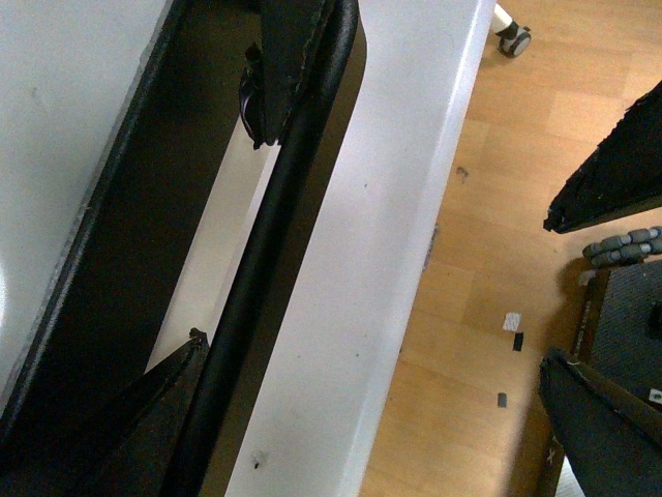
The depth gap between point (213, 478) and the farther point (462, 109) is 7 inches.
